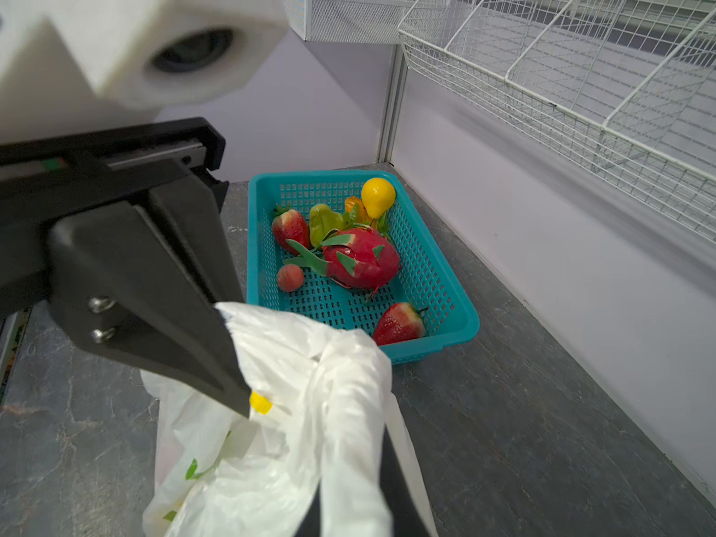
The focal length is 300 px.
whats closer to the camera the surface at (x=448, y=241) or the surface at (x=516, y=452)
The surface at (x=516, y=452)

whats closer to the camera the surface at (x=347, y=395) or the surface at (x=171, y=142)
The surface at (x=347, y=395)

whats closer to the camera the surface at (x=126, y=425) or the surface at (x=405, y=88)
The surface at (x=126, y=425)

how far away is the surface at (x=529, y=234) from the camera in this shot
52.4 cm

